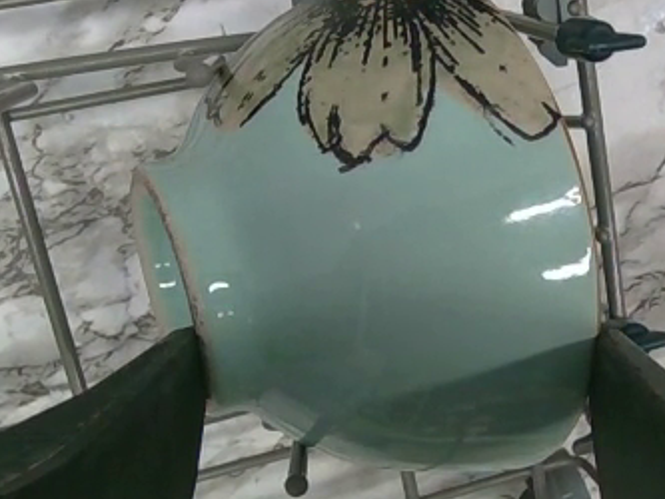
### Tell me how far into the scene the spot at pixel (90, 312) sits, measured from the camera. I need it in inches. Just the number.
10.6

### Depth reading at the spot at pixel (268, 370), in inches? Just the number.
5.7

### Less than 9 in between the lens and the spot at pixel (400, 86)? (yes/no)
Yes

